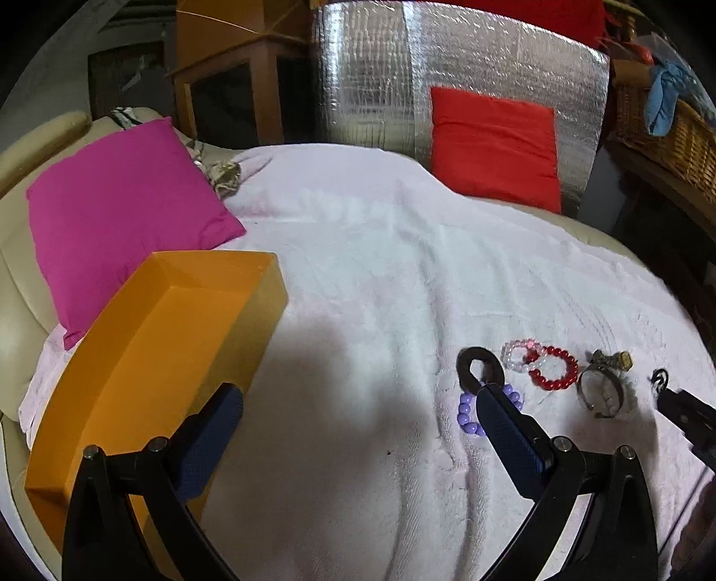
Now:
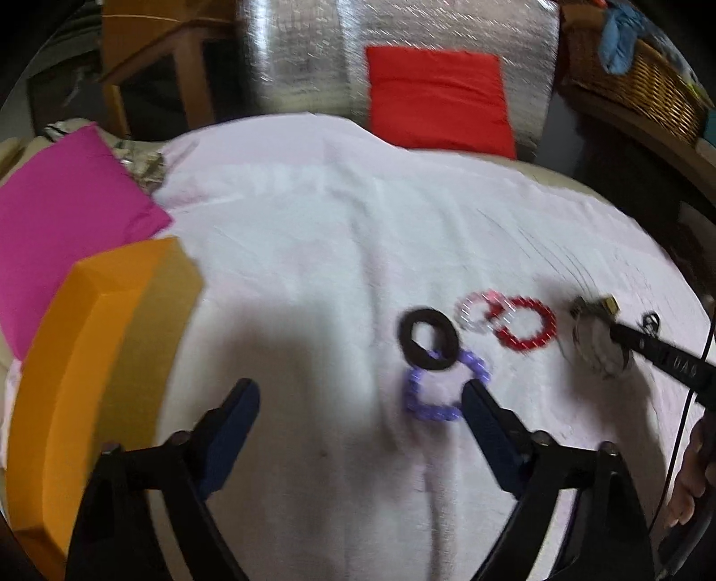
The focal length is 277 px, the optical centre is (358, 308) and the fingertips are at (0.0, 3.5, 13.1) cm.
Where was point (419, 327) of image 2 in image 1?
[473, 362]
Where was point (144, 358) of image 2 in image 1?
[237, 356]
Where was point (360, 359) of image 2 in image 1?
[425, 382]
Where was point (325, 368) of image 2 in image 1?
[396, 386]
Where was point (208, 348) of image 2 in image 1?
[291, 356]
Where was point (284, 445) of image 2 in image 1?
[357, 443]
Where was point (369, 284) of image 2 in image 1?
[435, 321]
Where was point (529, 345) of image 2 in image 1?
[555, 386]
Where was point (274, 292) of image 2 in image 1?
[353, 316]
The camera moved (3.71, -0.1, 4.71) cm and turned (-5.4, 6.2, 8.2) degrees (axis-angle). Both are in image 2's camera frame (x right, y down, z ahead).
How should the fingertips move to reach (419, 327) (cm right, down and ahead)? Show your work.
Match in image 1: (473, 362)
Lens distortion: too large to triangulate
Depth ≈ 19.8 cm
Right of the camera = (x - centre x) × depth / focal length = (419 - 358) × 19.8 / 277 = 4.4 cm
Down from the camera = (y - centre y) × depth / focal length = (327 - 308) × 19.8 / 277 = 1.4 cm
Offset = (right, down, depth) - fingertips = (4.4, 1.4, 19.8) - (0.0, 3.5, 13.1) = (4.4, -2.1, 6.7) cm
Would closing now pinch that exact spot? no
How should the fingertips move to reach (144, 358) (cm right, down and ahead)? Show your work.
Match in image 1: (237, 356)
Lens distortion: too large to triangulate
Depth ≈ 14.9 cm
Right of the camera ≈ -15.1 cm
Down from the camera ≈ 3.5 cm
Offset = (right, down, depth) - fingertips = (-15.1, 3.5, 14.9) - (0.0, 3.5, 13.1) = (-15.1, 0.0, 1.8) cm
Would closing now pinch that exact spot? no
